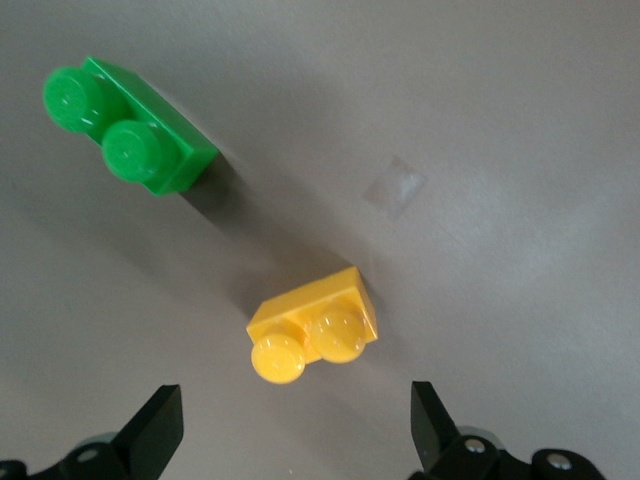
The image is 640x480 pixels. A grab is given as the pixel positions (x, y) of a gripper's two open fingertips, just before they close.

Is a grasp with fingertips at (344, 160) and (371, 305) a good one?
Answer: No

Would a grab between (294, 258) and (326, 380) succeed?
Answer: Yes

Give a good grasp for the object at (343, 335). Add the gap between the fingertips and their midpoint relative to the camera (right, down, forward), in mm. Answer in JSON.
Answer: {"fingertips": [[248, 338], [381, 301]], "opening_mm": 79, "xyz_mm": [-5, 43, 216]}

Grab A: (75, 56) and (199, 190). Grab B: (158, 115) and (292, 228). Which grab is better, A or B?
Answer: A

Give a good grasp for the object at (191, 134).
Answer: [[103, 172], [182, 87]]

